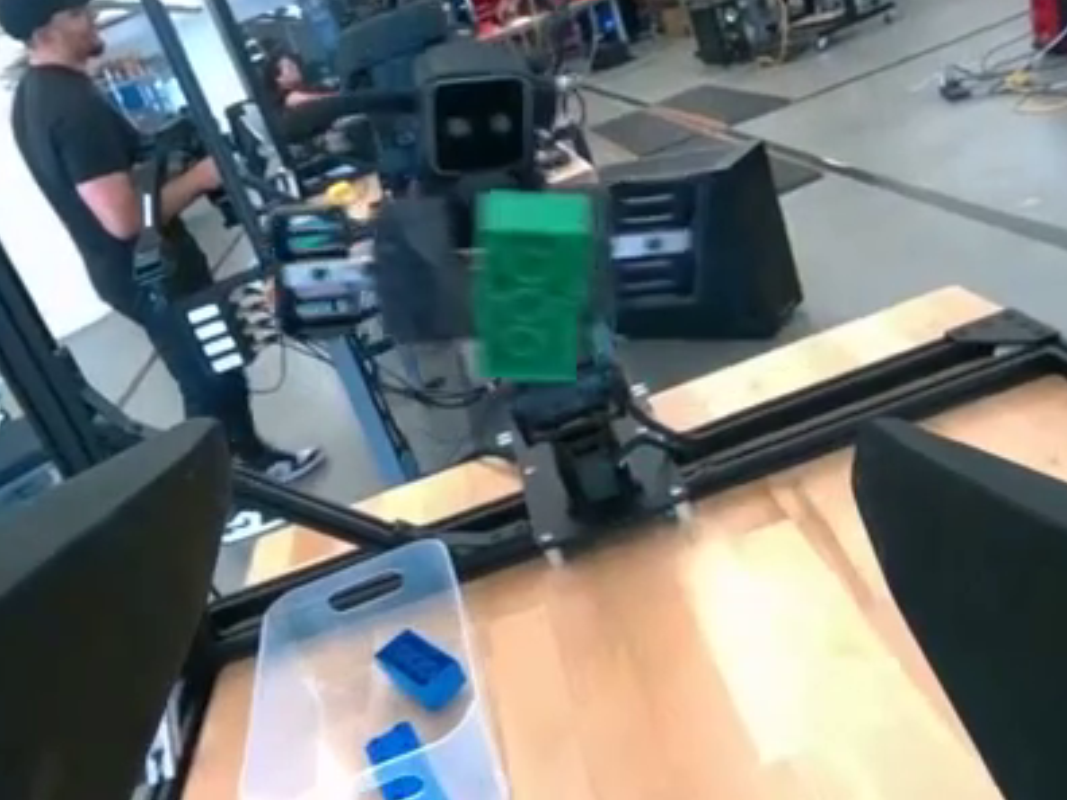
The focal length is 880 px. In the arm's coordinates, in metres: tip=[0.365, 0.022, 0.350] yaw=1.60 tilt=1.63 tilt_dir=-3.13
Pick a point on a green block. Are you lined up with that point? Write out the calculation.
Green block: pixel (540, 281)
Going straight down, the gripper lands: below the picture
Error right in the picture: about 0.003 m
Error up in the picture: about 0.173 m
Picture right, in the arm's axes = (cos(yaw), sin(yaw)) = (cos(1.60), sin(1.60)) = (-0.029, 1.000)
Picture up, in the arm's axes = (-sin(yaw), cos(yaw)) = (-1.000, -0.029)
Move = error right * picture right + error up * picture up = 0.003 * (-0.029, 1.000) + 0.173 * (-1.000, -0.029) = (-0.173, -0.002) m
New position = tip + move = (0.365, 0.022) + (-0.173, -0.002) = (0.192, 0.020) m
Length of the move = sqrt((-0.173)^2 + (-0.002)^2) = 0.173 m
Lined up (within 0.02 m)? 0.173 >= 0.02, so no
